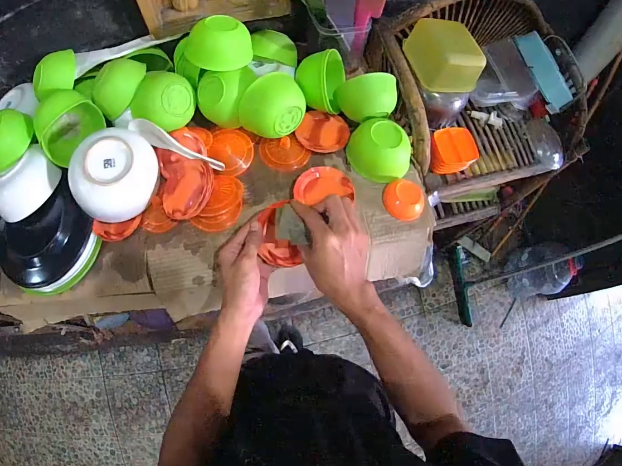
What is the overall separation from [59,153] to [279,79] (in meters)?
0.388

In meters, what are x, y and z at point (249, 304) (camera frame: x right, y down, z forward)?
(-0.076, 0.091, 0.421)

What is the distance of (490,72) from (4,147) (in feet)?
3.133

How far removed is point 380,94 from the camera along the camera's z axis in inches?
20.39

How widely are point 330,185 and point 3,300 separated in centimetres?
61.1

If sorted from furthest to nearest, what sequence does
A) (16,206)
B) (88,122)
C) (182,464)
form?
(88,122) → (16,206) → (182,464)

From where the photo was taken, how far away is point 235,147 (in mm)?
524

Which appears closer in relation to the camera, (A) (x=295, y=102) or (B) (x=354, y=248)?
(B) (x=354, y=248)

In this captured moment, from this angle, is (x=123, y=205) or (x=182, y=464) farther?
(x=123, y=205)

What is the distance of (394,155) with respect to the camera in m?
0.527

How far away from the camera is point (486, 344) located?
58.07 inches

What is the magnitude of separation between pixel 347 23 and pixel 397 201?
30.2cm

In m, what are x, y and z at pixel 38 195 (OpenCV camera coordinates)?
(-0.419, -0.059, 0.404)

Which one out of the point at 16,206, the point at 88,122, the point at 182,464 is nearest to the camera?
the point at 182,464

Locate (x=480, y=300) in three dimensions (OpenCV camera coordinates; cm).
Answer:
(81.9, 31.8, 147.5)

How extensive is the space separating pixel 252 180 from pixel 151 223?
177mm

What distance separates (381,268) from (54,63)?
25.64 inches

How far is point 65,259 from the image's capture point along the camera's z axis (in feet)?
1.402

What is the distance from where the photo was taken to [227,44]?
1.456ft

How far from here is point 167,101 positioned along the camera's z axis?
454 mm

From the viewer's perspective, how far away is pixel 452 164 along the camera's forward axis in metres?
0.582

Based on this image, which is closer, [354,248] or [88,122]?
[354,248]

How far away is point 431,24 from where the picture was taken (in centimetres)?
50.9
